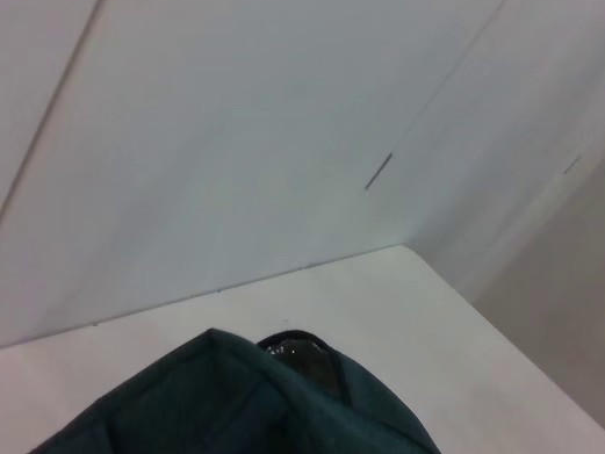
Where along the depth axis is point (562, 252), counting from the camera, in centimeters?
About 159.8 cm

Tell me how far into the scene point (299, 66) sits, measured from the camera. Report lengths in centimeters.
About 42.2 cm

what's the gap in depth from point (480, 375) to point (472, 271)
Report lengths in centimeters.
About 64.1 cm

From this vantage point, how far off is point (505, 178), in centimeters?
About 100.6 cm

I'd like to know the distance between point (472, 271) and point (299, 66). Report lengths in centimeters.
About 103.5 cm

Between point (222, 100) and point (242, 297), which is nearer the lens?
Point (222, 100)

